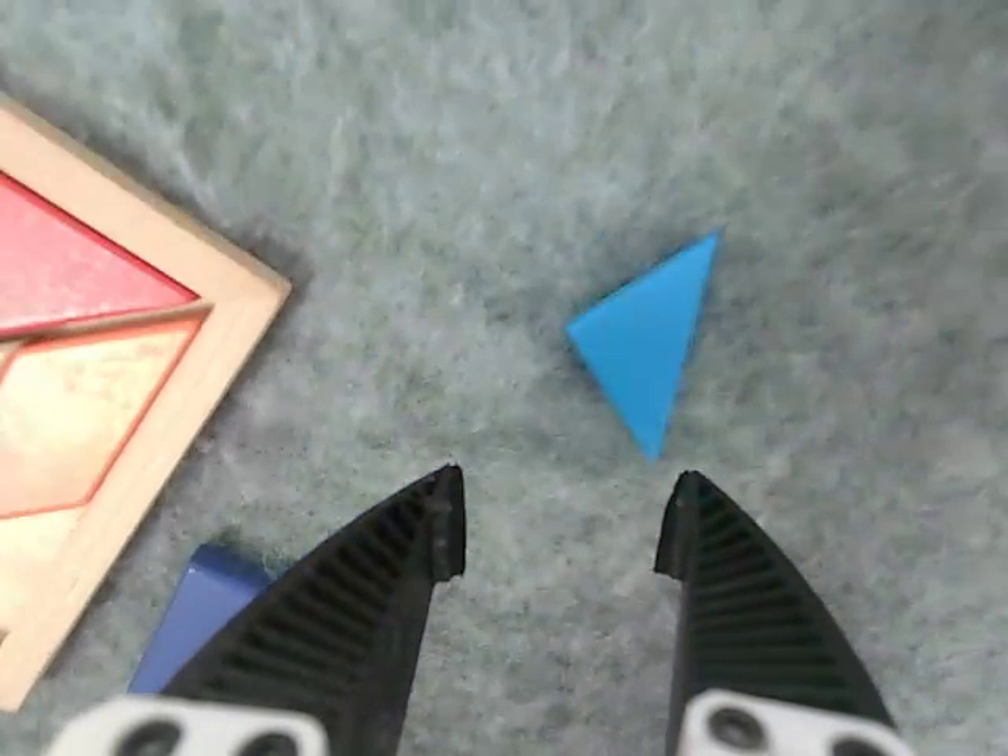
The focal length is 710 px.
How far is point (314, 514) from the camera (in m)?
0.159
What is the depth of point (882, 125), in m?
0.141
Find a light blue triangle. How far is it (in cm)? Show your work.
Pixel: (646, 337)
Edges: (581, 314), (688, 346)
Span in the image = sqrt((688 - 581)^2 + (346 - 314)^2) = 112 px
True span: about 2.3 cm
Depth = focal length * true span / span in the image = 710 * 2.3 / 112 = 14.6 cm
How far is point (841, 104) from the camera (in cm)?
13.9
